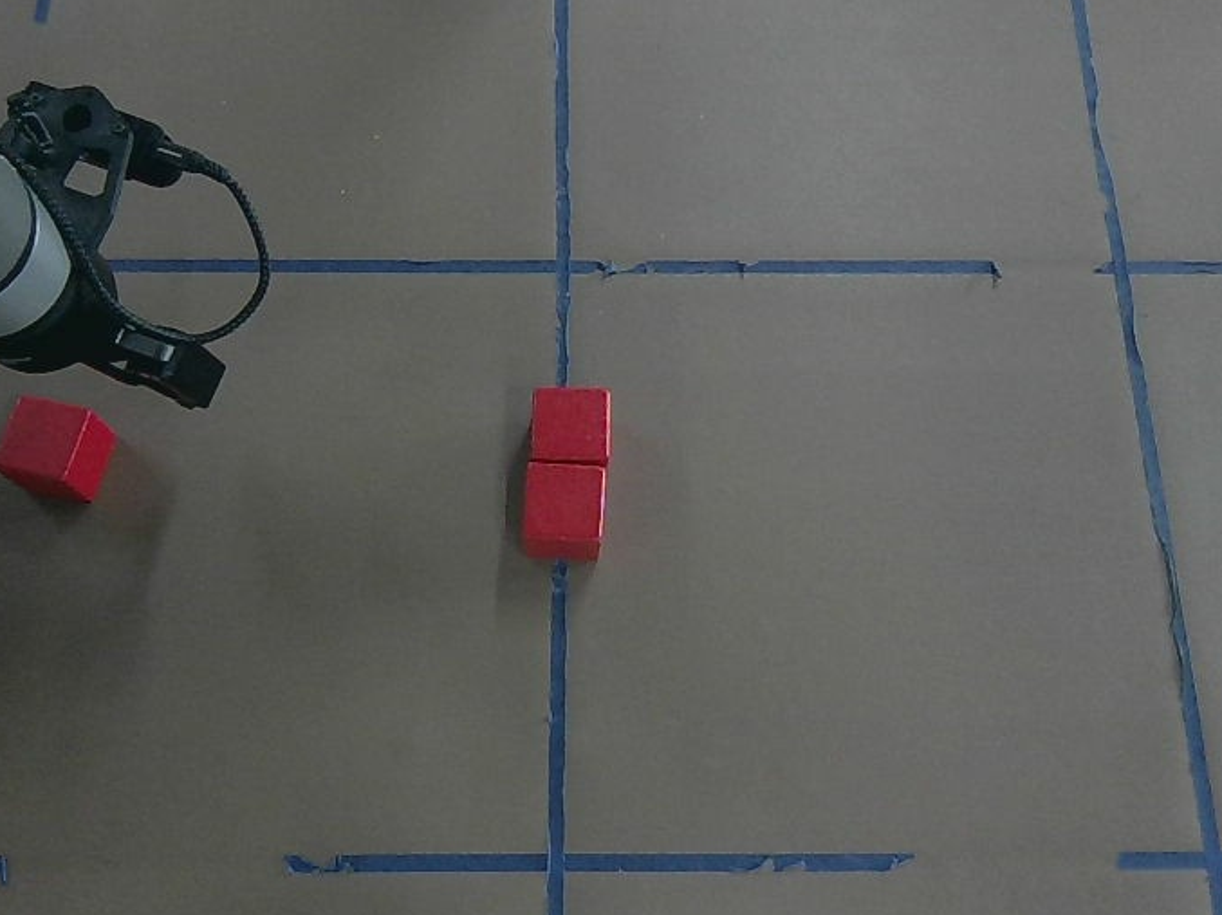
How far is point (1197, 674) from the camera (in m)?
0.796
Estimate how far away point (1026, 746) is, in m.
0.785
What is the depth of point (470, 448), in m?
0.850
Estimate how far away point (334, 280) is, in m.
0.896
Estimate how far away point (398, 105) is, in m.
0.943
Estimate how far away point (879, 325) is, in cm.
88.7
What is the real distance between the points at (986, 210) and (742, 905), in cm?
51.2
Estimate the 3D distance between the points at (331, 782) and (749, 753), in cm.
25.8
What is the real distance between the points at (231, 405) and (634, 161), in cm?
33.8
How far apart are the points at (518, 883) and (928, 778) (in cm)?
25.7
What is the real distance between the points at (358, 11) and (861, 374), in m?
0.477
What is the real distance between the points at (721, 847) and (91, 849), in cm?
37.9
